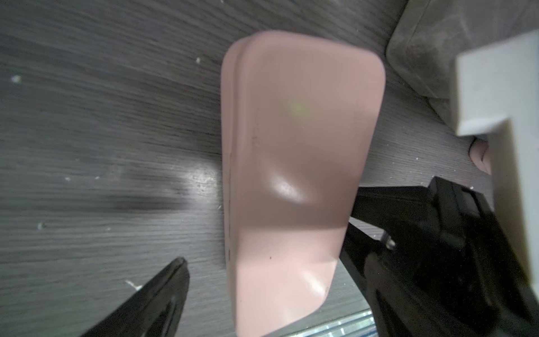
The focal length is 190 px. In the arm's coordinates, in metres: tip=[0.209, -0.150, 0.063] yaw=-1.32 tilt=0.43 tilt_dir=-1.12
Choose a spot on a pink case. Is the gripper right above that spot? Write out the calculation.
Pink case: pixel (302, 87)
Going straight down, the gripper lands at: (273, 269)
Offset right in the image ≈ 0.011 m
Offset up in the image ≈ 0.081 m
Image right, in the arm's axes = (cos(yaw), sin(yaw)) = (cos(-1.32), sin(-1.32)) = (0.248, -0.969)
Image up, in the arm's axes = (-sin(yaw), cos(yaw)) = (0.969, 0.248)
Move = offset right × image right + offset up × image up = 0.011 × (0.248, -0.969) + 0.081 × (0.969, 0.248) = (0.081, 0.009) m
Goal = tip + move = (0.209, -0.150) + (0.081, 0.009) = (0.290, -0.141) m
Distance to move = √(0.081² + 0.009²) = 0.081 m
Lined up (within 0.02 m)? 0.081 ≥ 0.02, so no
